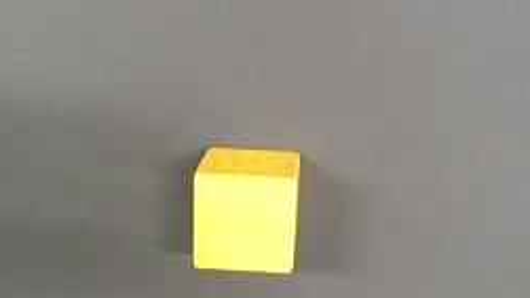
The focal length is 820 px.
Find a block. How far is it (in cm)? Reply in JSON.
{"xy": [248, 210], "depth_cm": 40.0}
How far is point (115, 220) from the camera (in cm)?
45.6
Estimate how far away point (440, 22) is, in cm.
41.9
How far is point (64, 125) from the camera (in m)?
0.443
